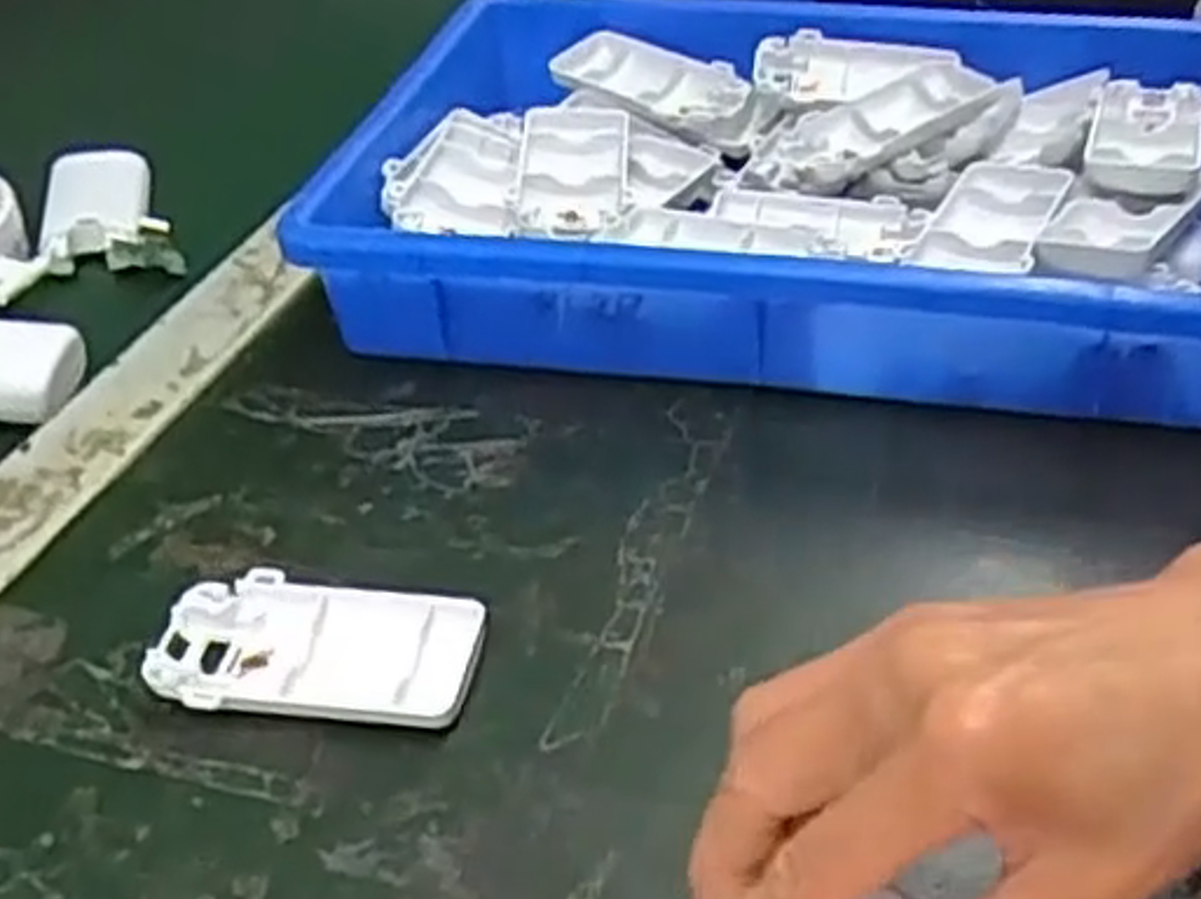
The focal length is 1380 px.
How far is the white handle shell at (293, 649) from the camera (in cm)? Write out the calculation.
Endpoints: (159, 636), (478, 662)
Physical span ≈ 9.6 cm
Apparent span = √((478 - 159)² + (662 - 636)²) = 320 px
Depth = focal length × physical span / apparent span = 1380 × 9.6 / 320 = 41.4 cm
